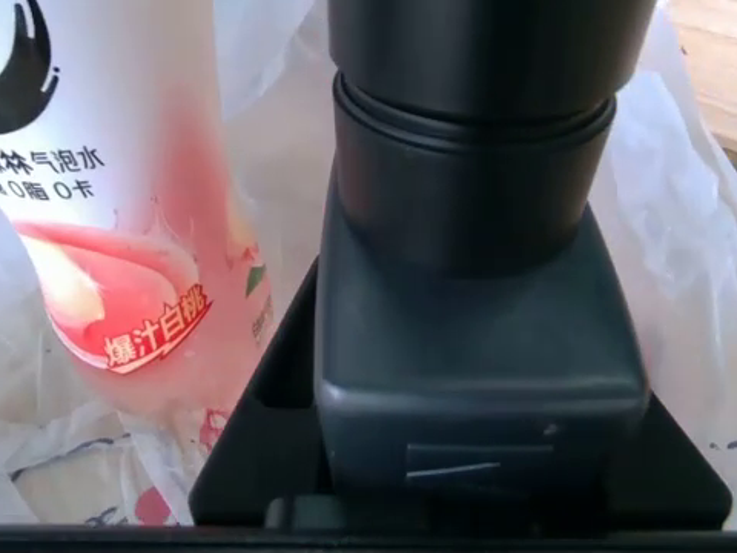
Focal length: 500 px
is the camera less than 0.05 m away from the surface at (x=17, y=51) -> No.
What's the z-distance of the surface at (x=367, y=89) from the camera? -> It's 0.056 m away.
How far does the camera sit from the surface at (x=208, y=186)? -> It's 0.115 m away.
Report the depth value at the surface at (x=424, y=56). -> 0.050 m or so.
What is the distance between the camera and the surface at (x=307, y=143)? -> The camera is 0.208 m from the surface at (x=307, y=143).
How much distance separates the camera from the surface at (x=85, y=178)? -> That's 0.097 m.
